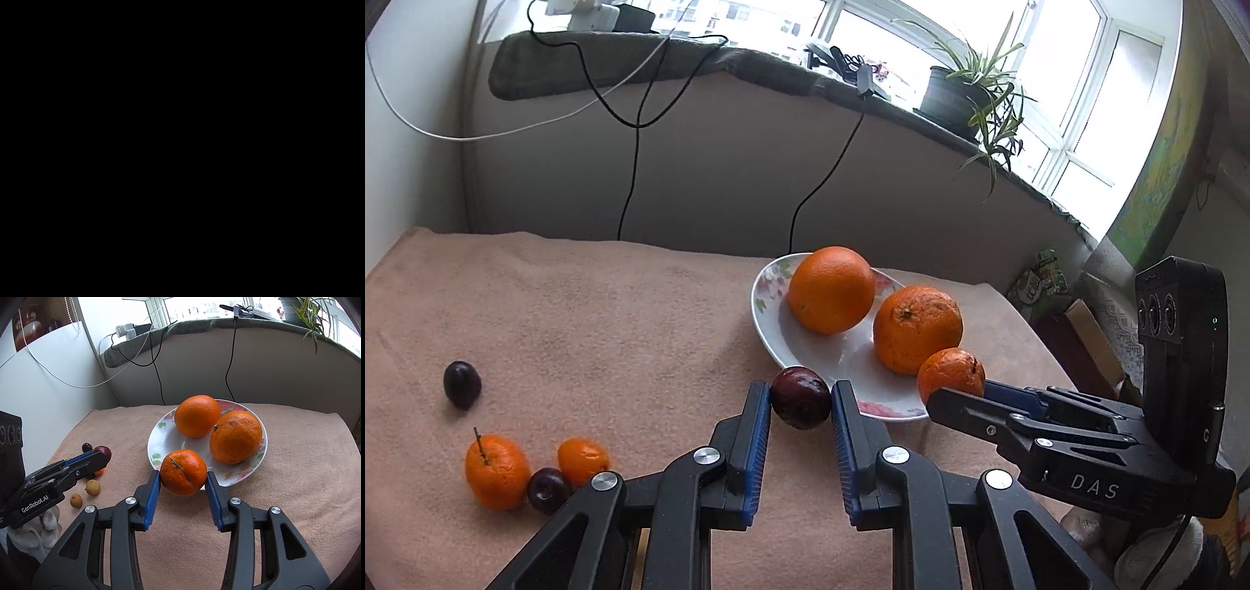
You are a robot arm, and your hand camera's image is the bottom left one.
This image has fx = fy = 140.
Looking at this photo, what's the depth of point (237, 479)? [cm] 13.9 cm
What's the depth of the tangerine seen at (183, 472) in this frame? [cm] 10.3 cm
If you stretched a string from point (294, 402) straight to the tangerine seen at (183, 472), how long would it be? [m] 0.469 m
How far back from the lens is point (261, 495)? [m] 0.145 m
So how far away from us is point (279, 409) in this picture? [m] 0.240 m
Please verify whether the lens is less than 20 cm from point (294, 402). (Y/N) N
